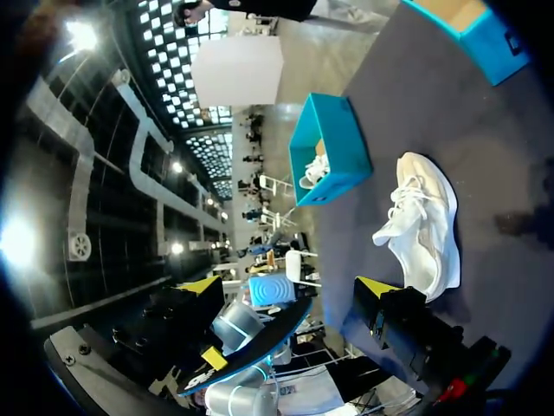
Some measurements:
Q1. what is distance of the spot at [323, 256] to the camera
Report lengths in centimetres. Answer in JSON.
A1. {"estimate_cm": 91.3}

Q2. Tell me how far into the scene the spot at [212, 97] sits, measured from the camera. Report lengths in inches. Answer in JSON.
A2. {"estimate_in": 192.8}

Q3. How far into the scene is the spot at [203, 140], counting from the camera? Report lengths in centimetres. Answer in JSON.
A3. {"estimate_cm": 673.5}

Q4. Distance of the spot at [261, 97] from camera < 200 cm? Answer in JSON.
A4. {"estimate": false}

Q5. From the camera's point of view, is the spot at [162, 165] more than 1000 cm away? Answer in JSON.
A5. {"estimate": false}

